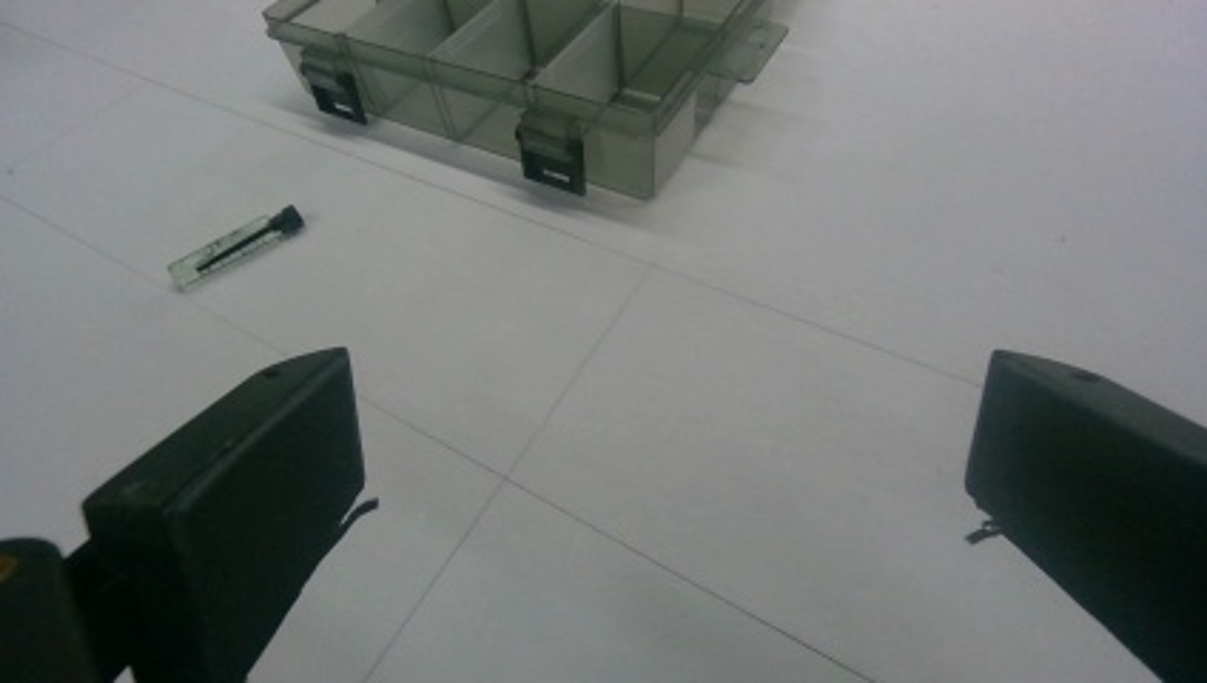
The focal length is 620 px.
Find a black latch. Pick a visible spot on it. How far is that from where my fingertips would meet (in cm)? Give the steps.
Where the fingertips would meet: at (651, 377), depth ≈ 11.2 cm
Black latch: at (547, 132), depth ≈ 22.7 cm
Forward = object depth - fingertip depth = 22.7 - 11.2 = 11.5 cm
Right of the fingertips ≈ -2.9 cm
Down from the fingertips ≈ -8.3 cm
Straight-line distance = √(forward² + right² + down²) = √(11.5² + (-2.9)² + (-8.3)²) = 14.5 cm
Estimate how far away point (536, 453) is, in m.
0.189
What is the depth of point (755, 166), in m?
0.253
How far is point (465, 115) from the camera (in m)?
0.254
